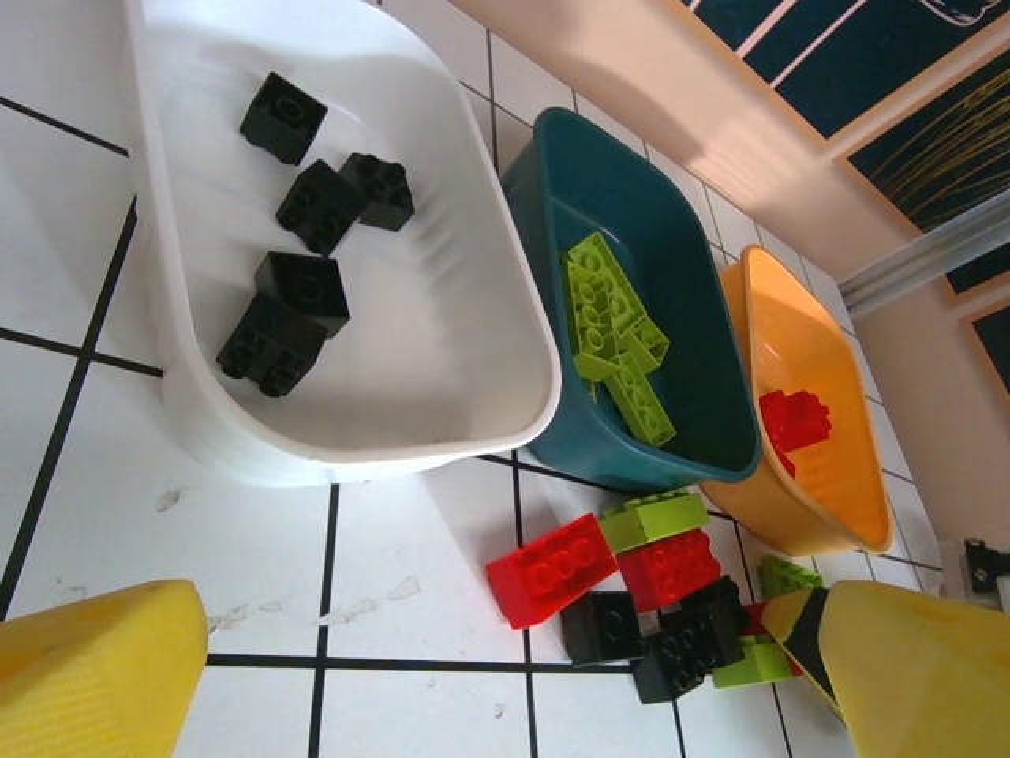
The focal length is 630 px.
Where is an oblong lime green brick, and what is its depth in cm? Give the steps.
Position in the image: (657, 517)
Opposite edges: (647, 498), (660, 539)
Span in the image = √((660 - 647)² + (539 - 498)²) = 43 px
True span ≈ 2.2 cm
Depth = focal length · true span / span in the image = 630 · 2.2 / 43 = 32.2 cm
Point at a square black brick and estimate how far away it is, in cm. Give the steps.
Position in the image: (281, 119)
Opposite edges: (265, 149), (301, 90)
Span in the image = √((301 - 265)² + (149 - 90)²) = 69 px
True span ≈ 3.6 cm
Depth = focal length · true span / span in the image = 630 · 3.6 / 69 = 32.9 cm
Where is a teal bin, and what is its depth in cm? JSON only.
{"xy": [573, 185], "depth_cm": 45.2}
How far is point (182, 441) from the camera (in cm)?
22.7
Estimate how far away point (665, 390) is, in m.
0.434
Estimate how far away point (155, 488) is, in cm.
21.9
